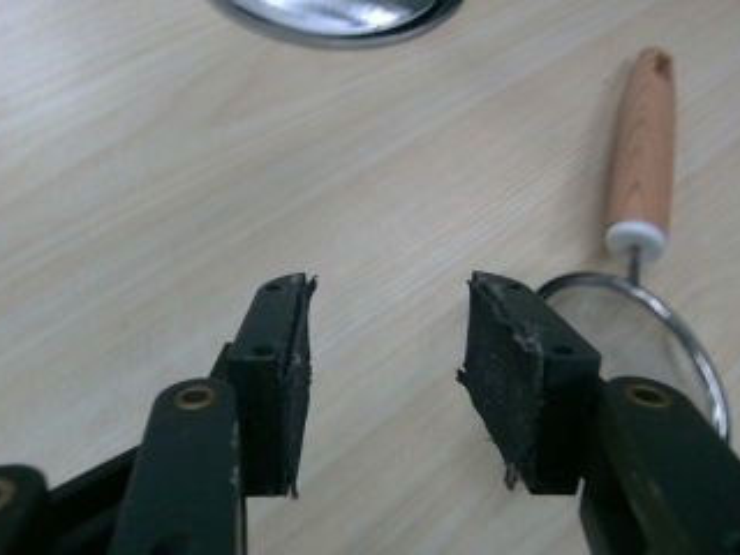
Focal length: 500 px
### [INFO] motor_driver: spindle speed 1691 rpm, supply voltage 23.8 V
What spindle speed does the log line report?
The log line reports a spindle speed of 1691 rpm.

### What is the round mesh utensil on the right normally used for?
It is normally used for straining liquids or sifting dry ingredients such as flour.

### Work out how far the handle at pixel (641, 144) is from the camera's viewpoint. I need it in cm. No need to be exact.
Somewhere near 21 cm.

### Please tell me the depth of pixel (380, 142) as seen from the camera. I need it in cm. No need to be exact.
I'd say 20 cm.

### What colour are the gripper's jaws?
Black

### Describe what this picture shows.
Two dark gripper jaws are open above a pale wood-grain surface, with a wooden-handled mesh strainer on the right and part of a round shiny metal object at the top.

